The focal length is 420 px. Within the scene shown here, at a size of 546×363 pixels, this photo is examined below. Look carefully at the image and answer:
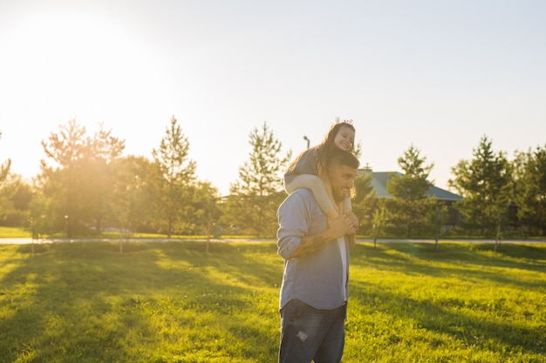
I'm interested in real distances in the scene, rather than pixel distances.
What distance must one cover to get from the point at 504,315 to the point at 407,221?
30776 mm

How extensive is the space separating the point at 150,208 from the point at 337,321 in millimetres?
25655

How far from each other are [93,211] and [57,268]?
18356 millimetres

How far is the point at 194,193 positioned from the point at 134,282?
1958cm

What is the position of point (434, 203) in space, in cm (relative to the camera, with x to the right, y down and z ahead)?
(1385, 187, 3572)

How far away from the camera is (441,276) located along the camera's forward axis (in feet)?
55.1

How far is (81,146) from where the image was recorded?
31.0 m

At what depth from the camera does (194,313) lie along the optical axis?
8.49m

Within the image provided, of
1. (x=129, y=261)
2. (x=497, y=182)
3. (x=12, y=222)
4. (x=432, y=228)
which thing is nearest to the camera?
(x=129, y=261)

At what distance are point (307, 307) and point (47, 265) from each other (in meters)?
16.6

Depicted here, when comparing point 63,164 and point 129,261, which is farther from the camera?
point 63,164

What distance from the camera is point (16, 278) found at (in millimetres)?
13320

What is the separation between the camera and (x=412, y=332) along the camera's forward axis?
7438mm

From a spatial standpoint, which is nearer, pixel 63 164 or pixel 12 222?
pixel 63 164

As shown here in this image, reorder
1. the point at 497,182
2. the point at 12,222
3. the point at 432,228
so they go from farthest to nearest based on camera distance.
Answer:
the point at 12,222 > the point at 497,182 > the point at 432,228

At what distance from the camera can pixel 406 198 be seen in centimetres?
3903

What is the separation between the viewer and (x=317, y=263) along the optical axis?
3068mm

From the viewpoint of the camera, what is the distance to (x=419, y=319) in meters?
8.30

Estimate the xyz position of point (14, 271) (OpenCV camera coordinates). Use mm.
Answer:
(-9256, 3216, 14938)

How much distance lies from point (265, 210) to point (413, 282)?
22.4m

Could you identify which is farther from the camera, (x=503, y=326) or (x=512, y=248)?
(x=512, y=248)

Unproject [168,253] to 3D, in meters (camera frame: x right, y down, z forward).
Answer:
(-5.66, 3.93, 22.67)

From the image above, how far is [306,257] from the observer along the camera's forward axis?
3.07 metres
